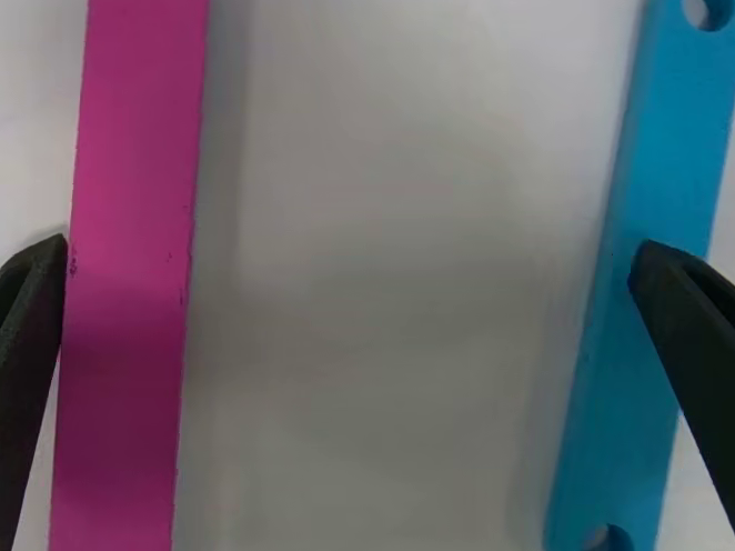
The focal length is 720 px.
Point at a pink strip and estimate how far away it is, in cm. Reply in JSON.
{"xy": [128, 289], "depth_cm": 11.8}
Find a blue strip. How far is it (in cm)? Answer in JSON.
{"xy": [616, 362], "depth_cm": 12.8}
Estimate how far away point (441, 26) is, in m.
0.134
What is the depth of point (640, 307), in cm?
12.6
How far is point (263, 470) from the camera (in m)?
0.128
